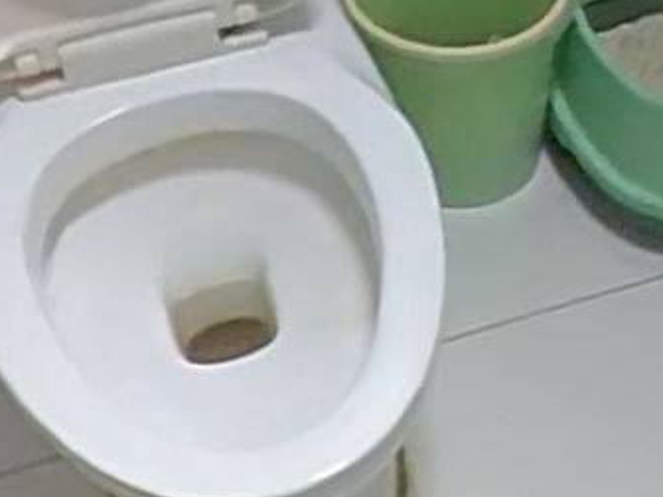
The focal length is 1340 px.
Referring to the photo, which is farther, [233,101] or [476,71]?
[476,71]

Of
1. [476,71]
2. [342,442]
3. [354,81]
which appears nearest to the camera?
[342,442]

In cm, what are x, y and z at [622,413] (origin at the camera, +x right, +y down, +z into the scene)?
(27.3, 15.5, 126.0)

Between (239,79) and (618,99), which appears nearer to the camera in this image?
(239,79)

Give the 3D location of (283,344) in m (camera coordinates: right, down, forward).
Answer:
(-0.038, 0.075, 1.060)

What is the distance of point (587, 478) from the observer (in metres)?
1.234

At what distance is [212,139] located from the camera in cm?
106.2

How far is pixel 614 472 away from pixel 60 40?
2.068ft

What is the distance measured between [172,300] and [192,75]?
0.648ft

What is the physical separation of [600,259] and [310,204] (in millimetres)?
371

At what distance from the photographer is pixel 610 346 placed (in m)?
1.281

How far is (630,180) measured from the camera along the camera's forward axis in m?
1.270

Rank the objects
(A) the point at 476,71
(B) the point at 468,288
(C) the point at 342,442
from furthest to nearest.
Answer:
(B) the point at 468,288
(A) the point at 476,71
(C) the point at 342,442

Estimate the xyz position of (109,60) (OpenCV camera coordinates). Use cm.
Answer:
(-17.1, -14.5, 103.2)

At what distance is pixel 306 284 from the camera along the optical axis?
1.062 metres

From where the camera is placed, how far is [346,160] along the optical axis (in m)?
1.026

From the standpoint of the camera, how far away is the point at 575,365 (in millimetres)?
1281

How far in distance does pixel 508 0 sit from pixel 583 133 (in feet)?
0.508

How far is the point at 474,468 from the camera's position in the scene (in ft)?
4.108

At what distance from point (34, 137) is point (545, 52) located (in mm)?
454

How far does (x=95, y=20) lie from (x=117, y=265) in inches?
8.73

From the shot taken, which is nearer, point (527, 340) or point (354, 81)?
point (354, 81)

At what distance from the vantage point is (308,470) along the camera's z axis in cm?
83.1
